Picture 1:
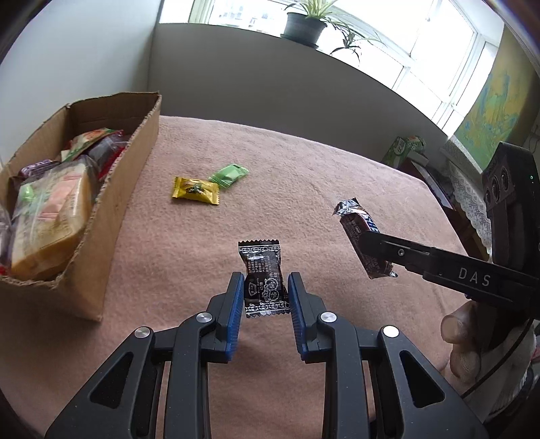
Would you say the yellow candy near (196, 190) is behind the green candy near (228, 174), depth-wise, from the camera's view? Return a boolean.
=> False
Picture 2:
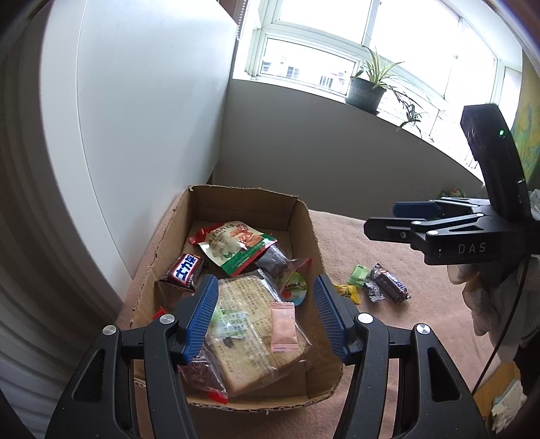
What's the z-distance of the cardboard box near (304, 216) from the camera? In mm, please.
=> Approx. 276 mm
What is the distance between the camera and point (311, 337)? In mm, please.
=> Approx. 186 mm
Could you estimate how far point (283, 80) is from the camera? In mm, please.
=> Approx. 1127 mm
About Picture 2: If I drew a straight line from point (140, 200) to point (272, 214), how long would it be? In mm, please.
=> Approx. 190 mm
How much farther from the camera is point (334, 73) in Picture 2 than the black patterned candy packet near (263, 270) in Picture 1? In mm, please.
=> 967 mm
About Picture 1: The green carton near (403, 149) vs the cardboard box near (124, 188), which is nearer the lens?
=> The cardboard box
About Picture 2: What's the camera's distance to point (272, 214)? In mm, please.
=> Approx. 312 mm
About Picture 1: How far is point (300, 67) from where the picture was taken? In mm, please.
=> Approx. 562 mm
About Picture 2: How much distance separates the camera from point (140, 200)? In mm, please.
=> Approx. 232 mm
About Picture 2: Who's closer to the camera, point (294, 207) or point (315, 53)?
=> Point (294, 207)
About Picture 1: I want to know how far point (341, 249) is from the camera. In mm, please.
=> Approx. 207 mm
